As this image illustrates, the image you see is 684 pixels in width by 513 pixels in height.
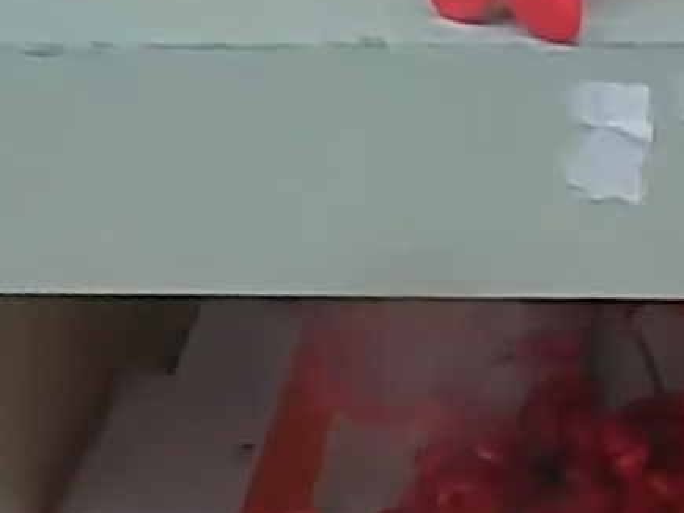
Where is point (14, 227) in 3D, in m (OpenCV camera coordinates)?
(-0.067, -0.006, 0.273)

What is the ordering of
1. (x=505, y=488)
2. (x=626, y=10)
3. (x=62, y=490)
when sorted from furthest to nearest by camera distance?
(x=62, y=490), (x=505, y=488), (x=626, y=10)

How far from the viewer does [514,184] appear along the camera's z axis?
0.826 feet

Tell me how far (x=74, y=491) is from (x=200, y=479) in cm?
4.8

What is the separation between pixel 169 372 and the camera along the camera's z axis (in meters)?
0.564

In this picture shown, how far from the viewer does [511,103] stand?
0.242 metres

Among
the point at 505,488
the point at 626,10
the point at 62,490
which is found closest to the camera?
the point at 626,10

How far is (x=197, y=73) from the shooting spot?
0.807ft

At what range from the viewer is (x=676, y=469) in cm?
47.1

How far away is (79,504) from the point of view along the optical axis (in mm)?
513

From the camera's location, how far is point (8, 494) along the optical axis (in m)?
0.500

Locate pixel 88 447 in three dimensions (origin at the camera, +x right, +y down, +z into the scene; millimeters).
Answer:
(-102, 78, 538)

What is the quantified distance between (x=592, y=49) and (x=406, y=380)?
0.323 meters

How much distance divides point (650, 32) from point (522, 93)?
2.7 centimetres

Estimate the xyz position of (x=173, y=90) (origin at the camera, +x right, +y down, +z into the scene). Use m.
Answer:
(-0.032, -0.032, 0.249)

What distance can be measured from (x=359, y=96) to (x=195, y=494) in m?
0.303

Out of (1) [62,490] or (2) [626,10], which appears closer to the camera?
(2) [626,10]

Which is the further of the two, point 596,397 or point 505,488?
point 596,397

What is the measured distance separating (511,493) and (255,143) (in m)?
0.263

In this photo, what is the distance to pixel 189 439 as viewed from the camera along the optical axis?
1.758 ft

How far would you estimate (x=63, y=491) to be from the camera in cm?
52.1
